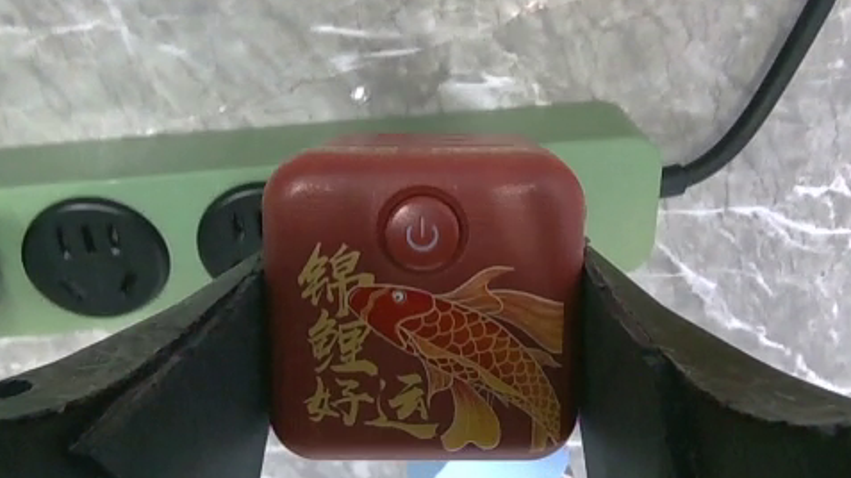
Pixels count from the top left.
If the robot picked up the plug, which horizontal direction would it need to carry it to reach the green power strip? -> left
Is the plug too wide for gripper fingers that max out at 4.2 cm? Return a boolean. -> true
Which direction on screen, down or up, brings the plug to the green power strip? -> up
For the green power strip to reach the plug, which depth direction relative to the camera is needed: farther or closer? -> closer
